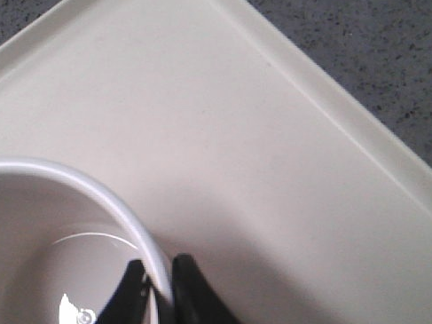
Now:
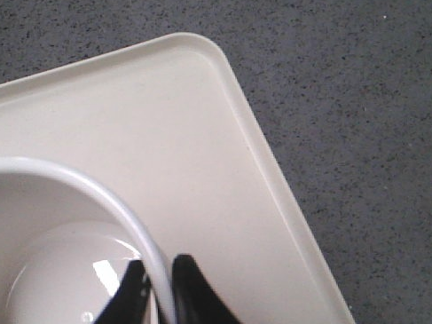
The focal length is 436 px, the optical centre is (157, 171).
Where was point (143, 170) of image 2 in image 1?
[133, 145]
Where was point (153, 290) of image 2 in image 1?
moved
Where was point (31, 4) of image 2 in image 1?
out of view
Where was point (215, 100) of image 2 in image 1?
[203, 20]
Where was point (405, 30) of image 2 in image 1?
out of view
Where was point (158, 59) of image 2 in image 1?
[114, 0]
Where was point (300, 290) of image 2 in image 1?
[420, 242]
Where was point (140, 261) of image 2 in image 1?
on the gripper
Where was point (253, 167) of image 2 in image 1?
[284, 87]
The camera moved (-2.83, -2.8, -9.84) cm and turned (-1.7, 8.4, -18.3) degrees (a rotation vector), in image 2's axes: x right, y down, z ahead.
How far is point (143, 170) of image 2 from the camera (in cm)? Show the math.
Same point in image 1: (133, 145)
Lens distortion: small
Corrected for the turn = (133, 145) rotated by (1.7, -8.4, 18.3) degrees = (81, 115)
Shift in x = 81 - 143 = -62 px
Pixels from centre = 81 - 157 = -76 px
Depth = (focal length × move right - pixels from centre × move ahead) / shift = (436 × (-2.83) - (-76) × (-9.84)) / (-62) = (-1233.88 - 747.84) / (-62) = -1981.72 / (-62) = 32.0 cm
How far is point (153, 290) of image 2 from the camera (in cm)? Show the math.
Same point in image 1: it moved, so can't triangulate
Depth ≈ 9.7 cm
